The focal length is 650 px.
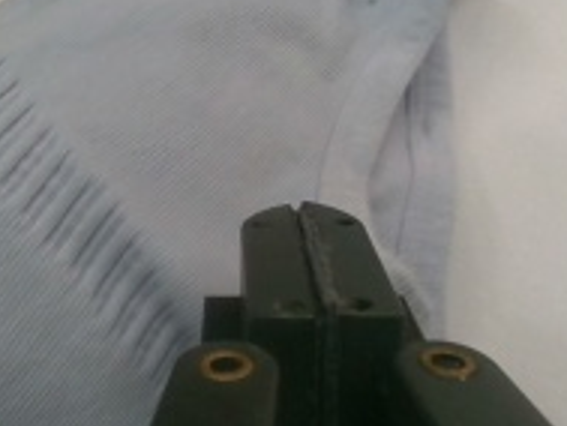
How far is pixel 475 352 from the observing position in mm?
74

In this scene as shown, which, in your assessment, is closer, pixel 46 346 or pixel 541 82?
pixel 46 346

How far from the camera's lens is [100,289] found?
107 millimetres

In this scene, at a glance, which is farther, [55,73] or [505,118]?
[505,118]

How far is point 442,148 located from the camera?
199 mm

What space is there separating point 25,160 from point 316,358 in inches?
2.72

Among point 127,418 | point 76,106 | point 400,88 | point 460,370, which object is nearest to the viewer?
point 460,370

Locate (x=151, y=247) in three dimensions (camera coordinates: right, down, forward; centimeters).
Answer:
(-2.3, 0.6, 11.4)

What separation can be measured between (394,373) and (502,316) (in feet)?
0.375

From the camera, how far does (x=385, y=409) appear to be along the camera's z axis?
0.076m

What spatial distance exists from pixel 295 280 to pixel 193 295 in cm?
3.0

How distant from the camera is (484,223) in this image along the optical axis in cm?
19.2

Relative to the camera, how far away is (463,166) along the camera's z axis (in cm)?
20.4

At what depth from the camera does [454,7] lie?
0.794 feet

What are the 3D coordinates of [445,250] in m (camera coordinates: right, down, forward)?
(0.044, 0.010, 0.183)

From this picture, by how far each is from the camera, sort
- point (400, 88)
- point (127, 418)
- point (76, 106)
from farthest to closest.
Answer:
1. point (400, 88)
2. point (76, 106)
3. point (127, 418)

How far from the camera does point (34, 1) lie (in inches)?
6.47

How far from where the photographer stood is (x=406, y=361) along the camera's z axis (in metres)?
0.073

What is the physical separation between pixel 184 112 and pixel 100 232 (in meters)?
0.045

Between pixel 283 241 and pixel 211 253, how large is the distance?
0.027 m

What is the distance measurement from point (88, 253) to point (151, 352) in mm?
20

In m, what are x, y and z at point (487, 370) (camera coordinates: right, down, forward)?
(0.022, 0.017, 0.071)

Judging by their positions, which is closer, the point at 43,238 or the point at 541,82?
the point at 43,238
